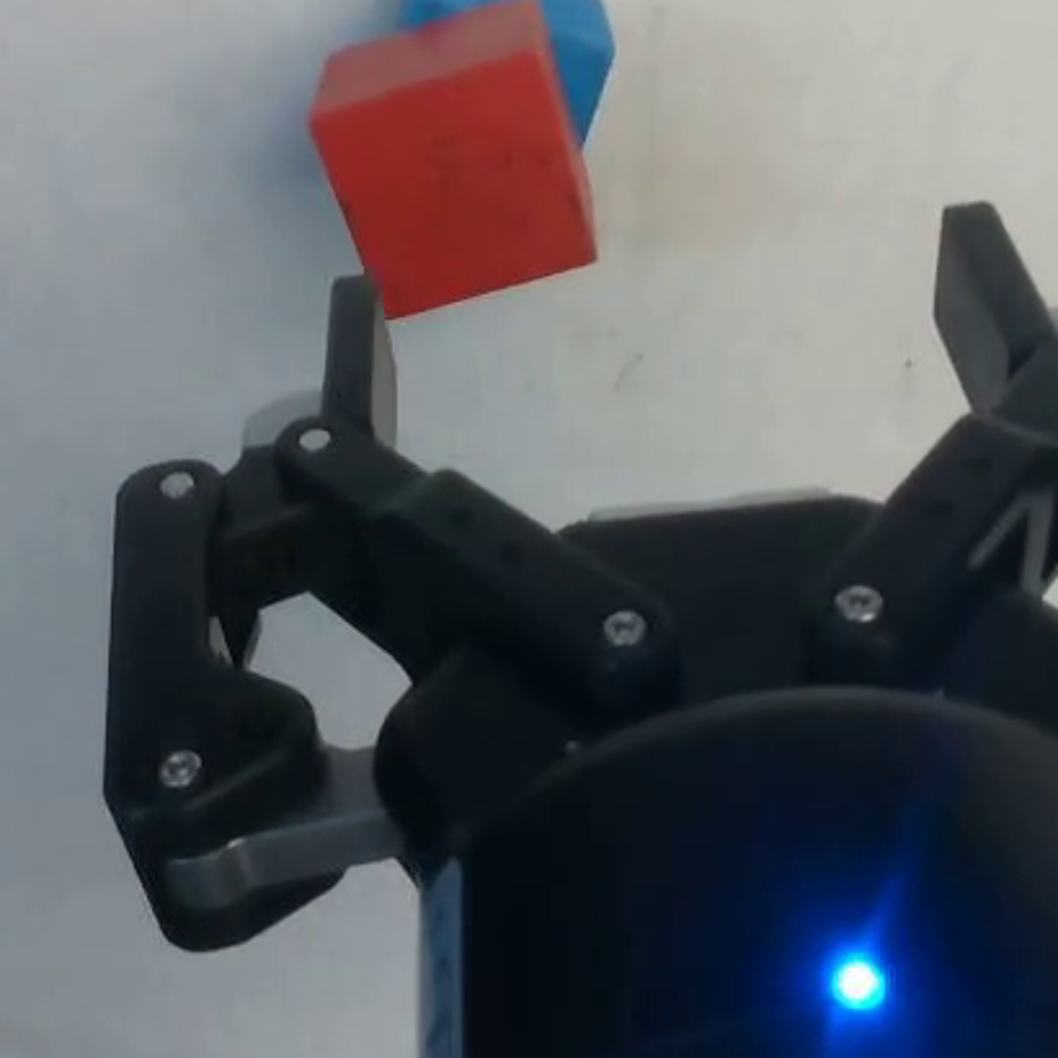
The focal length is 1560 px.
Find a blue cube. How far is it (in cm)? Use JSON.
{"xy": [581, 45], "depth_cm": 36.3}
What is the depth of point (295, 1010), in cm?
60.4
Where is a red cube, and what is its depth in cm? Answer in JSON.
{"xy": [452, 153], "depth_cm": 32.4}
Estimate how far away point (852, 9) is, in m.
0.41
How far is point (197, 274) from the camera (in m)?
0.45
